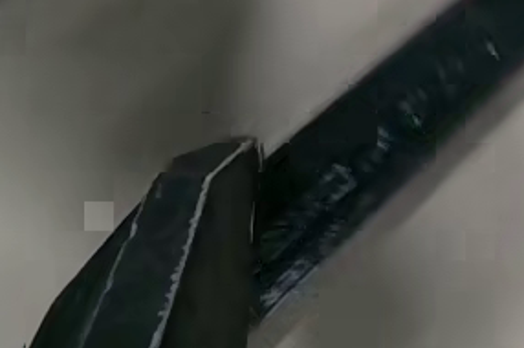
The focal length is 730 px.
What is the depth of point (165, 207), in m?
0.073
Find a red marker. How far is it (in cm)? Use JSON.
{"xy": [330, 176], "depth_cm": 10.7}
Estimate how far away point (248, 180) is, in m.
0.098
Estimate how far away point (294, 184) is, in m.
0.106
